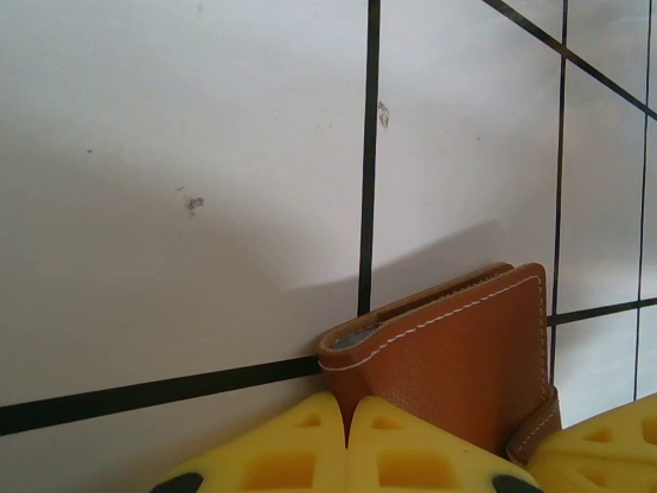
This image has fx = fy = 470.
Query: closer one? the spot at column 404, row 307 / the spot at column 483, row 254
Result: spot at column 404, row 307
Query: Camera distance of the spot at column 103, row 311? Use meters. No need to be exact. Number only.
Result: 0.07
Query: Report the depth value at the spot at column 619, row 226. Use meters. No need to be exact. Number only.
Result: 0.21
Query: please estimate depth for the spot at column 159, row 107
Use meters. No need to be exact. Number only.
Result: 0.08
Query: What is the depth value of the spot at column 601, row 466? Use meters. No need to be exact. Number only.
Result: 0.10
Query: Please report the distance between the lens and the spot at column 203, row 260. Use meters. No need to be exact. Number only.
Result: 0.08
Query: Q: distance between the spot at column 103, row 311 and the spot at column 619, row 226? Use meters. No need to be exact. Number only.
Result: 0.22
